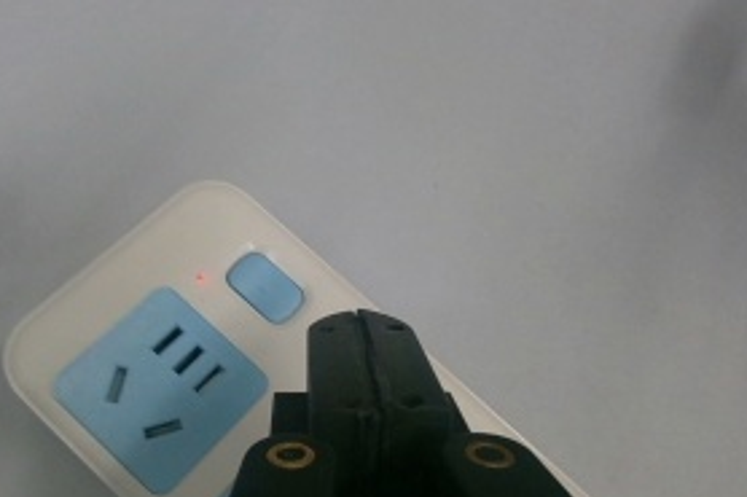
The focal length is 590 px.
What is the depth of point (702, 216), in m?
0.21
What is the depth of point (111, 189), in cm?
17.3
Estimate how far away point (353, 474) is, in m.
0.08
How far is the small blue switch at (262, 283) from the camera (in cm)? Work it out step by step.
Actual size ≈ 1.8 cm
Edges: (239, 260), (292, 313)
Size in pixels = √((292 − 239)² + (313 − 260)²) = 75 px
Depth = focal length × actual size / size in pixels = 590 × 1.8 / 75 = 14.2 cm
